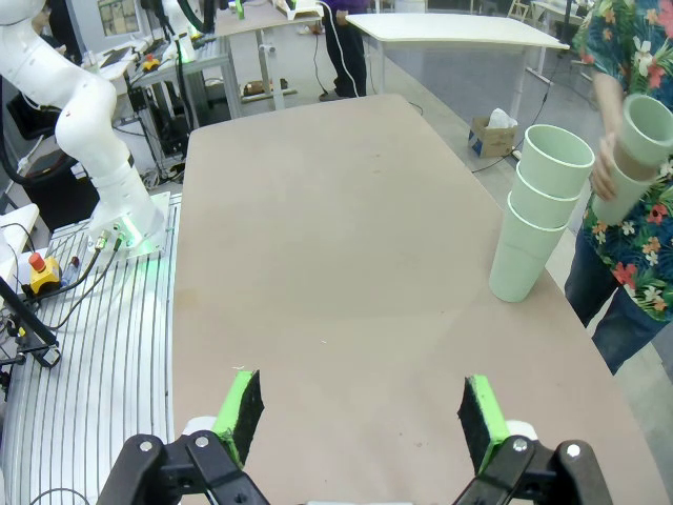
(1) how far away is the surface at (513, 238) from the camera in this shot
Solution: The camera is 17.8 in from the surface at (513, 238).
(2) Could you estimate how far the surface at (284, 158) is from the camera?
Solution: Depth: 32.3 in.
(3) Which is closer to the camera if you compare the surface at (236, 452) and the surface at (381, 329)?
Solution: It looks like the surface at (236, 452) is nearer.
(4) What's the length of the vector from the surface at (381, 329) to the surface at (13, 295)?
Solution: Just about 23.6 in.
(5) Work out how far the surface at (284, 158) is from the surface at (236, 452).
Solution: About 30.8 in, straight-line.
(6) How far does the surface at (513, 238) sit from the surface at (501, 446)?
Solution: About 16.3 in, straight-line.
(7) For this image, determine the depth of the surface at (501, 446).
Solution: 3.6 in or so.
